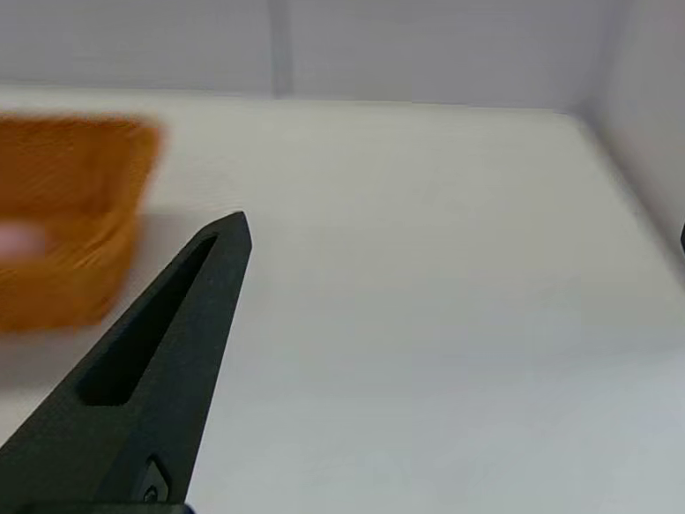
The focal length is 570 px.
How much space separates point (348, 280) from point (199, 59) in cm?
38.3

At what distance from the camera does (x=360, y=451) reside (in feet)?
1.01

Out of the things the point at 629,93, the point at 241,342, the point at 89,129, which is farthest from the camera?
the point at 629,93

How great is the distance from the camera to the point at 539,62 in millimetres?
655

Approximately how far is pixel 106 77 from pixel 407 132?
0.35 m

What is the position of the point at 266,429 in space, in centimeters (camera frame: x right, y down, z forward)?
(-4.0, 9.5, 32.2)

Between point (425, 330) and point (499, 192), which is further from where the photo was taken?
point (499, 192)

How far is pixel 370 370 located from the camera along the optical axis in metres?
0.35

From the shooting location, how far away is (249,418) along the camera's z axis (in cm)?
32.8

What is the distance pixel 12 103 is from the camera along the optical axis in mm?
660

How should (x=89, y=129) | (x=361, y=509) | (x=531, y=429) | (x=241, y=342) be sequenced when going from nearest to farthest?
1. (x=361, y=509)
2. (x=531, y=429)
3. (x=241, y=342)
4. (x=89, y=129)

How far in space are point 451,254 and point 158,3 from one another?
1.416 feet

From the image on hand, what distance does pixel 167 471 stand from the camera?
0.09 meters

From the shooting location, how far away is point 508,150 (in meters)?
0.60

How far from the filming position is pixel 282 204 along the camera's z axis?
50.4 centimetres

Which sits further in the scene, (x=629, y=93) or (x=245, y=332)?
(x=629, y=93)

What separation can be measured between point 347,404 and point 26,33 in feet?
1.89

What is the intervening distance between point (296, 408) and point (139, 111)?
1.467ft

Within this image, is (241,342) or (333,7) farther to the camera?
(333,7)

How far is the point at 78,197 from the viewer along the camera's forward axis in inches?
18.47

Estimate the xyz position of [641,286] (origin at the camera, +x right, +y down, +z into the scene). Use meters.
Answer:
(0.233, 0.023, 0.419)

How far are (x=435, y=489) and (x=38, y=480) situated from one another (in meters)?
0.25

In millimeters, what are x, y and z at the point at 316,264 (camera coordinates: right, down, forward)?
(-18, 6, 438)
